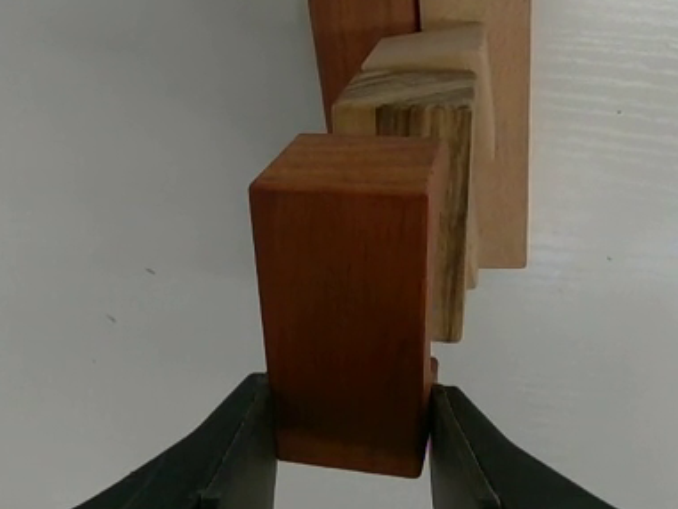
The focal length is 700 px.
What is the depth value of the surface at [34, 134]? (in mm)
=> 254mm
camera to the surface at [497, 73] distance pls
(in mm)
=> 198mm
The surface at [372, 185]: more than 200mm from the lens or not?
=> No
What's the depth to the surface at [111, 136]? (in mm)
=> 248mm
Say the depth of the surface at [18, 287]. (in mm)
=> 292mm
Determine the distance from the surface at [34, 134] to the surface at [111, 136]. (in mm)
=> 30mm
